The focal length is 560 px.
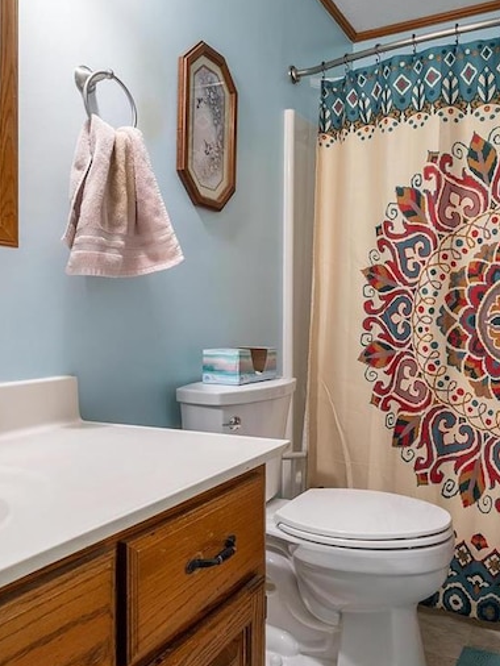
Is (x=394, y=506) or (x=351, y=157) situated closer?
(x=394, y=506)

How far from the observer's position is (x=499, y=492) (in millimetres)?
1774

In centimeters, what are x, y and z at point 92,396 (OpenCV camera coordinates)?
(-35, 15, 134)

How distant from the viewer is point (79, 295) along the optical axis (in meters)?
1.30

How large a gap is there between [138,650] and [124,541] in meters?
0.15

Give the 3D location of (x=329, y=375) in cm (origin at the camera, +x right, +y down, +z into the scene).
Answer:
(31, 16, 213)

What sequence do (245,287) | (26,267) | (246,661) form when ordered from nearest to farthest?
(246,661) → (26,267) → (245,287)

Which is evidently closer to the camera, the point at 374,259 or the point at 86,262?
the point at 86,262

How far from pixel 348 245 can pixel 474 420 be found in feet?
2.57

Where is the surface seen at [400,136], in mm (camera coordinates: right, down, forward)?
(545, -707, 1977)

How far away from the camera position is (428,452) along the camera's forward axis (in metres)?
1.91

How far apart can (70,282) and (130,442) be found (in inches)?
17.0

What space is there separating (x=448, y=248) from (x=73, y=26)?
4.21ft

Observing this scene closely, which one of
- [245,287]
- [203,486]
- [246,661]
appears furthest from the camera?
[245,287]

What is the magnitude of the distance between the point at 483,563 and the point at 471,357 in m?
0.69

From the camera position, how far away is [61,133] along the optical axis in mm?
1245

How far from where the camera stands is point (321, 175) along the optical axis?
2.18 m

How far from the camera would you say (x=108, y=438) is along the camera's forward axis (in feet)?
3.53

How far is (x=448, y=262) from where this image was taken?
1.89 meters

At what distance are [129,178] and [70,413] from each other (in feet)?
1.70

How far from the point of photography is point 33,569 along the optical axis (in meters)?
0.57

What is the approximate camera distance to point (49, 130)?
1219mm

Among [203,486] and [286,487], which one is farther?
[286,487]
